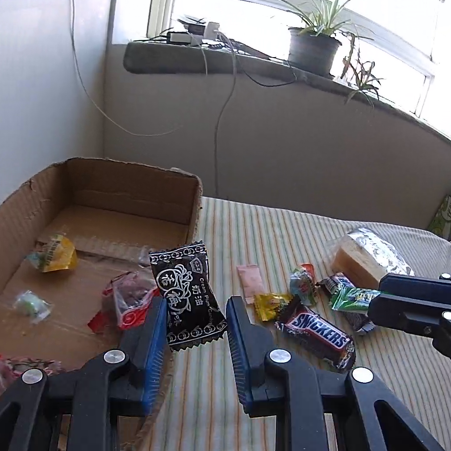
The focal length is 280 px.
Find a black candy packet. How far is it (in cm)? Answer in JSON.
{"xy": [188, 294], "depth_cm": 12.3}
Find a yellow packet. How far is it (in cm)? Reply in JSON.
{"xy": [54, 254], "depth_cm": 22.1}
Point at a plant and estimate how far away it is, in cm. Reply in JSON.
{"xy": [314, 44], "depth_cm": 51.2}
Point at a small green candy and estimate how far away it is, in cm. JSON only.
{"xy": [32, 306], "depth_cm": 18.8}
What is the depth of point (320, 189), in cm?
71.7
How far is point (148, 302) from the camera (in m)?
0.158
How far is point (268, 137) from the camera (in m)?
0.637
